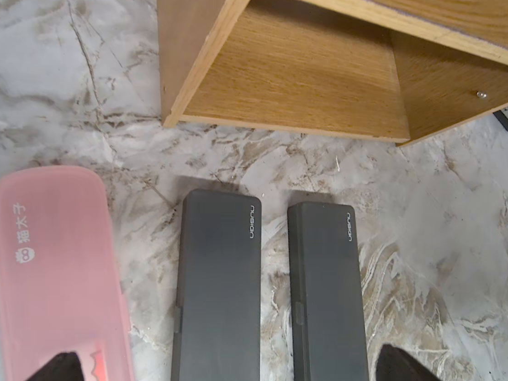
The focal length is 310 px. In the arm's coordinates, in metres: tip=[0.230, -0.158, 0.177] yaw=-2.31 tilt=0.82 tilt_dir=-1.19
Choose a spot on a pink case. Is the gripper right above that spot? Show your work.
Pink case: at (63, 310)
Going straight down, the gripper lands at: (139, 310)
Error right in the image ~ -0.054 m
Error up in the image ~ 0.004 m
Image right, in the arm's axes = (cos(yaw), sin(yaw)) = (cos(-2.31), sin(-2.31)) = (-0.674, -0.739)
Image up, in the arm's axes = (-sin(yaw), cos(yaw)) = (0.739, -0.674)
Move = error right * image right + error up * image up = -0.054 * (-0.674, -0.739) + 0.004 * (0.739, -0.674) = (0.039, 0.037) m
Target = tip + move = (0.230, -0.158) + (0.039, 0.037) = (0.269, -0.121) m
Distance to move = sqrt(0.039**2 + 0.037**2) = 0.054 m
Lined up (within 0.02 m)? 0.054 >= 0.02, so no
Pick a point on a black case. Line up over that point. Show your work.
Black case: at (331, 367)
Going straight down, the gripper lands at: (139, 310)
Error right in the image ~ 0.165 m
Error up in the image ~ -0.049 m
Image right, in the arm's axes = (cos(yaw), sin(yaw)) = (cos(-2.31), sin(-2.31)) = (-0.674, -0.739)
Image up, in the arm's axes = (-sin(yaw), cos(yaw)) = (0.739, -0.674)
Move = error right * image right + error up * image up = 0.165 * (-0.674, -0.739) + (-0.049) * (0.739, -0.674) = (-0.147, -0.089) m
Target = tip + move = (0.230, -0.158) + (-0.147, -0.089) = (0.083, -0.247) m
Distance to move = sqrt((-0.147)**2 + (-0.089)**2) = 0.172 m
Lined up before the move (within 0.02 m)? 0.172 >= 0.02, so no
